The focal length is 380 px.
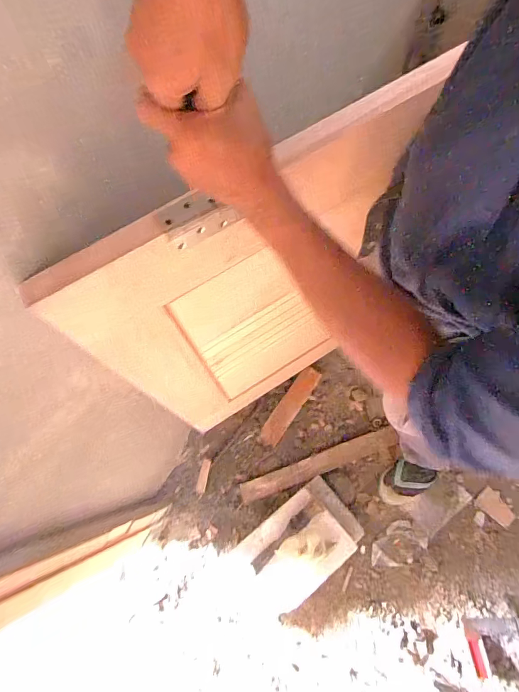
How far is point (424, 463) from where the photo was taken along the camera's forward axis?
109.0cm

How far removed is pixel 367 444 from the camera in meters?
1.17

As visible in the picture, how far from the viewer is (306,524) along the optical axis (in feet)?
3.22

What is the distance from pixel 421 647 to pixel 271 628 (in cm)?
40.1

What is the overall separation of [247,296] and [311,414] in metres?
0.65

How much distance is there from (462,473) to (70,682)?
1.27 meters

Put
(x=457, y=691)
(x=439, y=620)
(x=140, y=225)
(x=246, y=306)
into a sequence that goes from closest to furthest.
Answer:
1. (x=140, y=225)
2. (x=246, y=306)
3. (x=457, y=691)
4. (x=439, y=620)

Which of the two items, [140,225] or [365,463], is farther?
[365,463]

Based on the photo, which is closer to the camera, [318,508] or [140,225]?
[140,225]

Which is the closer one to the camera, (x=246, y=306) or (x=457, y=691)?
(x=246, y=306)

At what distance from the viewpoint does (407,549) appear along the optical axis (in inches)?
42.52

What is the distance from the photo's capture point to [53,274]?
0.39 metres

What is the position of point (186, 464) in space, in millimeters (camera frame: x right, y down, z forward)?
(-226, 366, 1169)

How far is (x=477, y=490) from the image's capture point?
1.15 m

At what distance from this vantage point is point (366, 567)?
1.05 metres

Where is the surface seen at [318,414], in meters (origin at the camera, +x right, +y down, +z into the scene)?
(0.189, 0.219, 1.208)

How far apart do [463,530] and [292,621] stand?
548 millimetres

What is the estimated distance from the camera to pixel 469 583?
3.318 ft

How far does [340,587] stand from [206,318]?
0.88 meters

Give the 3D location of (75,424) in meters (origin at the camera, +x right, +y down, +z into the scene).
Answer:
(-0.290, 0.124, 0.596)

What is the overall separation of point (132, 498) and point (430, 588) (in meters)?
0.83

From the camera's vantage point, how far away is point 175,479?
1130mm

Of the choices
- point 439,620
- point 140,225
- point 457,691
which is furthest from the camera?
point 439,620
